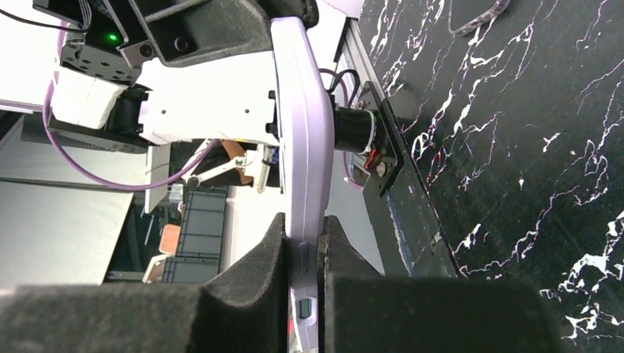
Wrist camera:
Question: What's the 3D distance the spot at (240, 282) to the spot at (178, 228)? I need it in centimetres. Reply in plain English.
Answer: My estimate is 263.9 centimetres.

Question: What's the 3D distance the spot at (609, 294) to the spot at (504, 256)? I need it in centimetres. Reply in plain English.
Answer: My estimate is 7.7 centimetres.

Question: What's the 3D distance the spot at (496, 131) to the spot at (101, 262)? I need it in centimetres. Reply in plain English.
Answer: My estimate is 297.5 centimetres.

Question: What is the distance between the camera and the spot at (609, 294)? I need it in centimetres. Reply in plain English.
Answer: Looks like 18.4 centimetres.

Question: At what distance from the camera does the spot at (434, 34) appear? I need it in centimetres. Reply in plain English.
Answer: Around 39.5 centimetres.

